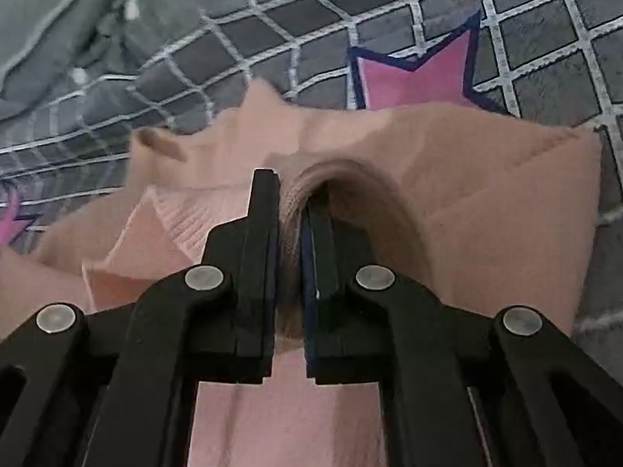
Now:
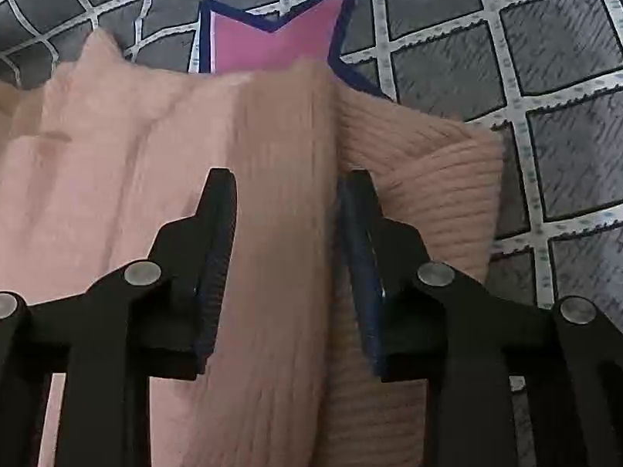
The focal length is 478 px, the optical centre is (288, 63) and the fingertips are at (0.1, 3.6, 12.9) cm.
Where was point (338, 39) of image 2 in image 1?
[469, 73]
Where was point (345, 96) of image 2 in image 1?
[475, 117]
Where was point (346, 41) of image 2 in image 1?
[476, 74]
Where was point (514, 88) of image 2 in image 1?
[606, 99]
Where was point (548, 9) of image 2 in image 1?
out of view
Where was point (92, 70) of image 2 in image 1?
[256, 114]
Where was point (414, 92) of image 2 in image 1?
[534, 109]
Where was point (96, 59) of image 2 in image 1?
[258, 103]
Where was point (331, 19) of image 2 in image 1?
[461, 57]
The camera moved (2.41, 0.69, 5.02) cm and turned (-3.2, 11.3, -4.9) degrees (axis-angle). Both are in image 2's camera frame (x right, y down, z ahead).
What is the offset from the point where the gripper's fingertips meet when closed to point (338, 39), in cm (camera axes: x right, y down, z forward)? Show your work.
Match in image 1: (469, 73)
Lens distortion: too large to triangulate
Depth by eye: about 18.5 cm
Right of the camera = (x - centre x) * depth / focal length = (338 - 288) * 18.5 / 478 = 1.9 cm
Down from the camera = (y - centre y) * depth / focal length = (39 - 63) * 18.5 / 478 = -0.9 cm
From the fingertips = (right, down, depth) - fingertips = (1.9, -0.9, 18.5) - (0.1, 3.6, 12.9) = (1.8, -4.5, 5.6) cm
If I closed now, would that point be between the fingertips? no
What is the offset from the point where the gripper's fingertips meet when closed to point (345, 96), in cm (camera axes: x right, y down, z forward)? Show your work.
Match in image 1: (475, 117)
Lens distortion: too large to triangulate
Depth by eye: about 15.8 cm
Right of the camera = (x - centre x) * depth / focal length = (345 - 288) * 15.8 / 478 = 1.9 cm
Down from the camera = (y - centre y) * depth / focal length = (96 - 63) * 15.8 / 478 = 1.1 cm
From the fingertips = (right, down, depth) - fingertips = (1.9, 1.1, 15.8) - (0.1, 3.6, 12.9) = (1.8, -2.5, 2.9) cm
If I closed now, would that point be between the fingertips? no
